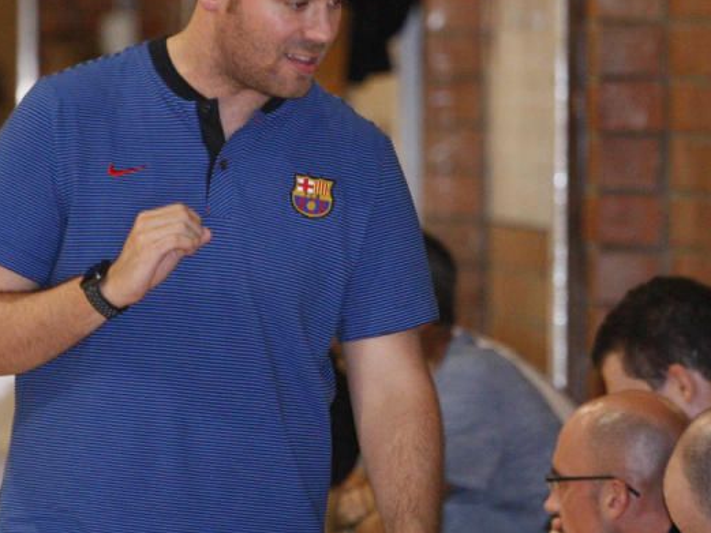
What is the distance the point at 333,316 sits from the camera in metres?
5.98

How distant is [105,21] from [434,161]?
30.7 feet

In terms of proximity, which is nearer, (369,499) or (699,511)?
(699,511)

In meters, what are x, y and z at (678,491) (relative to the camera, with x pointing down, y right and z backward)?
(0.31, 0.44, -6.06)

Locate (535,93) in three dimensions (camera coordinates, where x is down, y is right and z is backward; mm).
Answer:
(-442, 460, -11371)

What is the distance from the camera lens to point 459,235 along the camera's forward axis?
12849 millimetres

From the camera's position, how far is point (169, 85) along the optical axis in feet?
19.3

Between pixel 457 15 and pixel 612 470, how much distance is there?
6.37 metres

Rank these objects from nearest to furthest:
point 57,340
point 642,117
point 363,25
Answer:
1. point 57,340
2. point 642,117
3. point 363,25

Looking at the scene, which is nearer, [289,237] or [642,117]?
[289,237]

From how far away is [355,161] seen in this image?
6.03 metres

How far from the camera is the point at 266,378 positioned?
576cm

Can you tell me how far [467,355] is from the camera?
8473 millimetres

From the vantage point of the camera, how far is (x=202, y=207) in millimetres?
5751

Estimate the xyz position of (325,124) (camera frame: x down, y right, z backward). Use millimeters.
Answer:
(-192, -41, -6030)

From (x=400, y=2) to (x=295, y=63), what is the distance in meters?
7.11

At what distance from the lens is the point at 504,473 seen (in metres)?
8.33

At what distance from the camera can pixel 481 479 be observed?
8284 millimetres

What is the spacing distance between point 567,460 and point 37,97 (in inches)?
44.7

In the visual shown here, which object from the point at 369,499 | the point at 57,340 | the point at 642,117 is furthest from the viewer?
the point at 642,117

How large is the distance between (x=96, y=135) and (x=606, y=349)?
6.09 ft

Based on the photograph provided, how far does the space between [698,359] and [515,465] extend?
1.19 m

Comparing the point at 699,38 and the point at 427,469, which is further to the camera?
the point at 699,38
